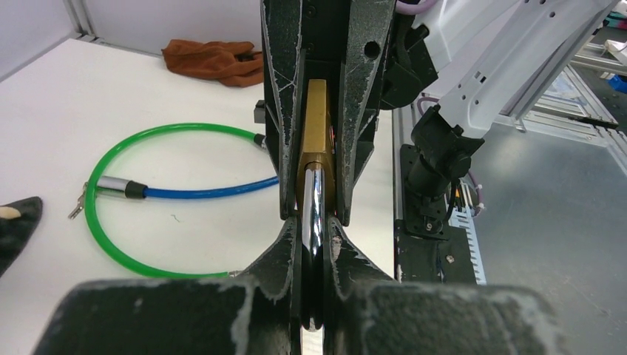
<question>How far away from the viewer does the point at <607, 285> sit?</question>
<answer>47.6 centimeters.</answer>
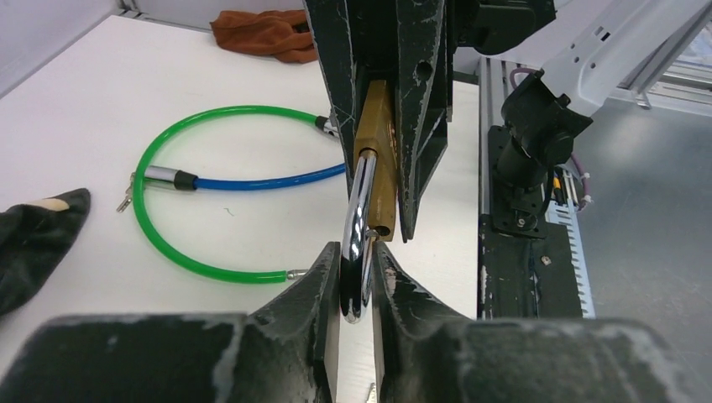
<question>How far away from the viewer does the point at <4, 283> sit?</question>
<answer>33.5 centimeters.</answer>
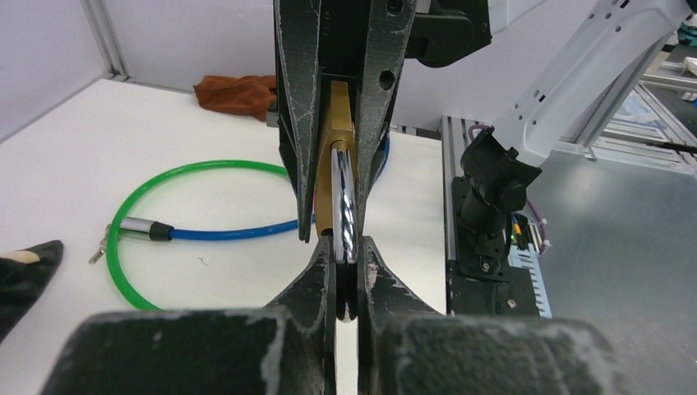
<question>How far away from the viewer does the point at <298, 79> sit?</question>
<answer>16.8 centimeters.</answer>
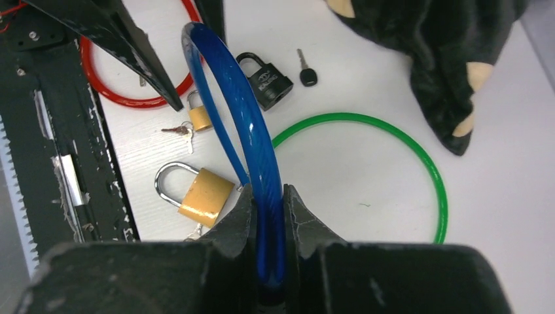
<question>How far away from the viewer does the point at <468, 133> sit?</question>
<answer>42.7 centimeters.</answer>
